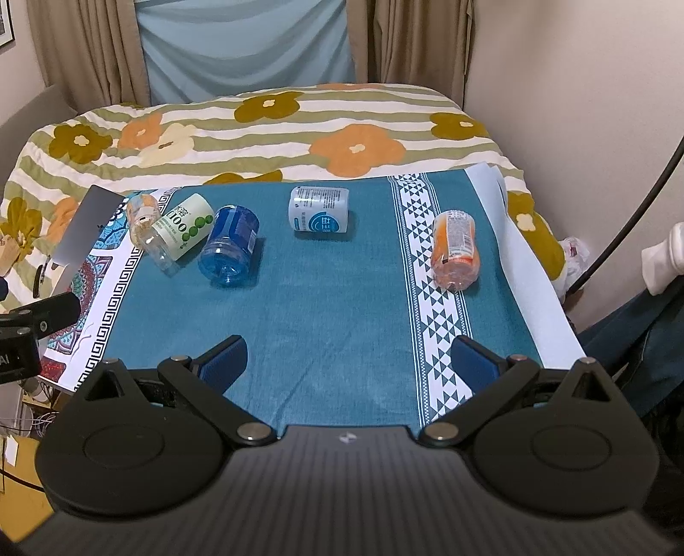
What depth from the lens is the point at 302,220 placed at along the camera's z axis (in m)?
0.398

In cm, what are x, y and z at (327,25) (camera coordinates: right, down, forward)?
(-9.0, -115.1, 120.3)

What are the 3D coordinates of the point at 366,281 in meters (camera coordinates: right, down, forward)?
(0.024, 0.018, 0.380)

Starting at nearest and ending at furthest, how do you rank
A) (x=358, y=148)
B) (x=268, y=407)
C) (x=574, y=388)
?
1. (x=574, y=388)
2. (x=268, y=407)
3. (x=358, y=148)

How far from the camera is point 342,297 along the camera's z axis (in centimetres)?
36.7

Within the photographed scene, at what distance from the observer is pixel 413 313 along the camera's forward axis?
0.351 meters

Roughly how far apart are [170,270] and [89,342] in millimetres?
162

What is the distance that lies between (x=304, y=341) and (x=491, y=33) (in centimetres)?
129.3

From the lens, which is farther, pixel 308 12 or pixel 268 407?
pixel 308 12

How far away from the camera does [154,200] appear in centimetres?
43.2

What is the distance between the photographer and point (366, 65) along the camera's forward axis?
4.260ft

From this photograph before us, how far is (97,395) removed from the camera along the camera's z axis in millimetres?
62

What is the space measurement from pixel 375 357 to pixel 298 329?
0.089m

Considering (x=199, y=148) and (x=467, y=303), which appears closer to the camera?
(x=467, y=303)

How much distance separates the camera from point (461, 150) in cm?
83.7

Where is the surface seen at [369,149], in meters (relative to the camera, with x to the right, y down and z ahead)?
(0.068, -0.340, 0.885)

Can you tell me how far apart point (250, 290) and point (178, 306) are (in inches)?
3.86

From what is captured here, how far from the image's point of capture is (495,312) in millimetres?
346

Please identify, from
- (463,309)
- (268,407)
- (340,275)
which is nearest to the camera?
(268,407)

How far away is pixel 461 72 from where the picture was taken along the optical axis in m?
1.194

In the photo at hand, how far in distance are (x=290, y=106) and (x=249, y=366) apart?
1014 millimetres

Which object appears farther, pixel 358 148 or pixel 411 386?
pixel 358 148

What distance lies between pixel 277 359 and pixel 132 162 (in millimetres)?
1056
